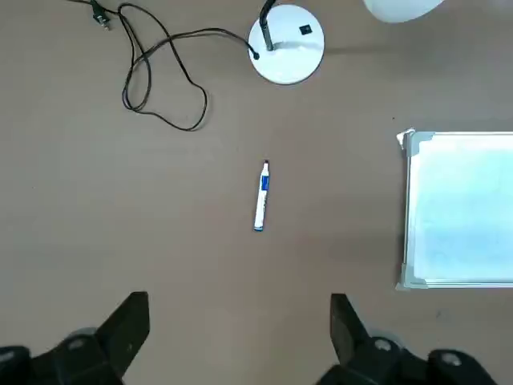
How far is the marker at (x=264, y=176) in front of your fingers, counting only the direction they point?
About 44.5 cm
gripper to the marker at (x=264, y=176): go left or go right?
Right
